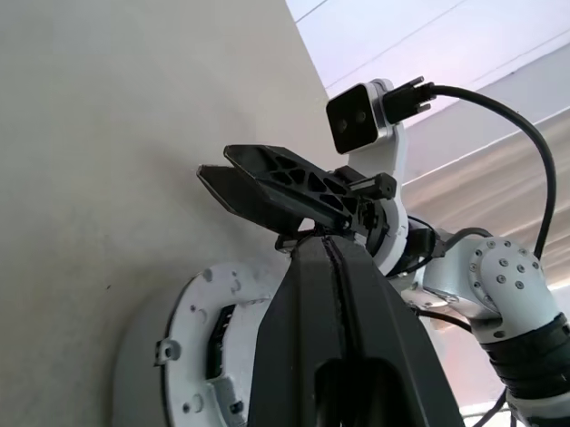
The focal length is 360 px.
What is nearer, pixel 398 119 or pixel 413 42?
pixel 398 119

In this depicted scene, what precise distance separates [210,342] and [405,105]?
16.9 centimetres

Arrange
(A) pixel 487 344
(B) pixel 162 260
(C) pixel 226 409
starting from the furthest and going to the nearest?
(A) pixel 487 344 > (B) pixel 162 260 > (C) pixel 226 409

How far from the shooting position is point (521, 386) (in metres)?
0.26

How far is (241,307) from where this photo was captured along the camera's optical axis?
0.16 metres

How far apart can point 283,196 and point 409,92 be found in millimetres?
107

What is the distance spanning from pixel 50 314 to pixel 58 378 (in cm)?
2.3

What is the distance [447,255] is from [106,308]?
217 mm

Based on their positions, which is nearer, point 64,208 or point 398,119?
point 64,208

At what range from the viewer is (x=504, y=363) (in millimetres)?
260

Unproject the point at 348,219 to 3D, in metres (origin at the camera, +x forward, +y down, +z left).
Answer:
(0.180, 0.003, -0.032)

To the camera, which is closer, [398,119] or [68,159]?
[68,159]

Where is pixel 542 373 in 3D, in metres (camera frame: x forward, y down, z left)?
(0.245, 0.111, -0.178)

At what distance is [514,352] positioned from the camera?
0.830 ft

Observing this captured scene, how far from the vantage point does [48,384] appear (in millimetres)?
122

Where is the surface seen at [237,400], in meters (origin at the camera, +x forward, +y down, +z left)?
(0.133, 0.070, 0.018)

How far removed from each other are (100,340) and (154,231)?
0.206 feet

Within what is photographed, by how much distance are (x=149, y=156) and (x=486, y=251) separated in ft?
0.78

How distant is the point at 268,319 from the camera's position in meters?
0.07

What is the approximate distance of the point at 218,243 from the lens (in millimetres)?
225

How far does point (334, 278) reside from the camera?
2.86 inches

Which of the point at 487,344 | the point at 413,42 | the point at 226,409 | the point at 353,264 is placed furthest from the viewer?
the point at 413,42

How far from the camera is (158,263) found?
183 millimetres
